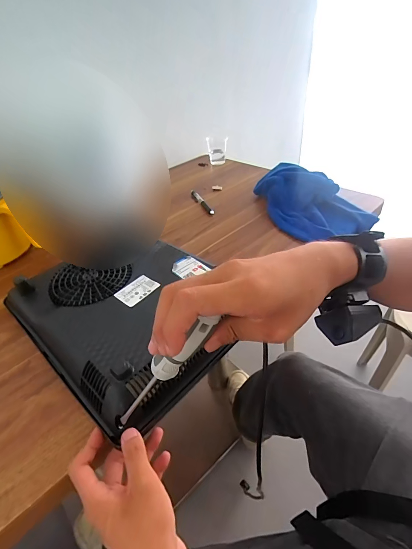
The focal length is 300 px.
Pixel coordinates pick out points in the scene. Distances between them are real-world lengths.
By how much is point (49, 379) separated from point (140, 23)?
72.2 centimetres

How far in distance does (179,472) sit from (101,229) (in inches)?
30.37

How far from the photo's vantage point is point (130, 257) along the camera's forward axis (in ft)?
2.88

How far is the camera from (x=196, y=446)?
954 mm

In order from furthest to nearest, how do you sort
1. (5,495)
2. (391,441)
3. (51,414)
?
(391,441), (51,414), (5,495)

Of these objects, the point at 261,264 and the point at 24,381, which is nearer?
the point at 261,264

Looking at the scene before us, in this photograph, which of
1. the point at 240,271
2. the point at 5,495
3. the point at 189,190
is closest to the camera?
the point at 240,271

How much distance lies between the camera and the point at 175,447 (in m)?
0.94

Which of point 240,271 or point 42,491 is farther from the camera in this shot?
point 42,491

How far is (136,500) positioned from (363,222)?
590 millimetres

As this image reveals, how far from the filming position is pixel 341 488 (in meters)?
0.49

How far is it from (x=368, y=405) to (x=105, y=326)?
1.462 feet

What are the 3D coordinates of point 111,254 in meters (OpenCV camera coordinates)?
(-0.278, -0.058, 0.869)

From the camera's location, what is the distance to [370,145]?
898 millimetres

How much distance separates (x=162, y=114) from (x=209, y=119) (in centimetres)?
14.3

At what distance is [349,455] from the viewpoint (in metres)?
0.48

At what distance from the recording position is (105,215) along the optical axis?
800 millimetres

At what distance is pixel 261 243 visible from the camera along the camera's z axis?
1.925ft

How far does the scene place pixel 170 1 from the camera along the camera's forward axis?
0.55 metres

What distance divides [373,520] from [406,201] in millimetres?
1112

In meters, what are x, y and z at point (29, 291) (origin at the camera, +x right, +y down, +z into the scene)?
(-0.275, 0.026, 0.460)

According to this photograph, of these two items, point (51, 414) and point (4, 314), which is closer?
point (51, 414)

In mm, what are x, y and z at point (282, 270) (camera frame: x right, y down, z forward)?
(56, -3, 214)
